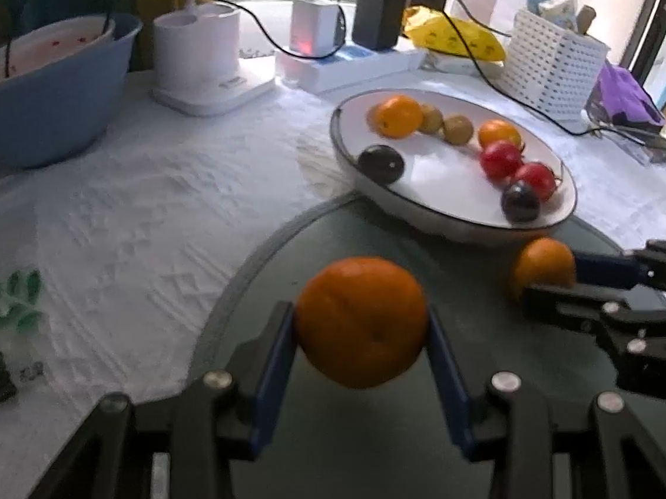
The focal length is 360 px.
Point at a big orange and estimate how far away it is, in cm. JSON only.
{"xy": [362, 309], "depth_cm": 10.3}
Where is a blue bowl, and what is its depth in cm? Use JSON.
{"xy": [88, 80], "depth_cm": 16.6}
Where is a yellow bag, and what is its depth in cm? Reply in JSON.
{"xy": [427, 27], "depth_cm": 38.8}
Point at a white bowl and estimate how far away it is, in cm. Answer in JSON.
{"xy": [444, 195], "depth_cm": 23.0}
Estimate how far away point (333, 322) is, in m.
0.104
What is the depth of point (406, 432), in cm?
12.6
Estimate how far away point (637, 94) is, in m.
0.468
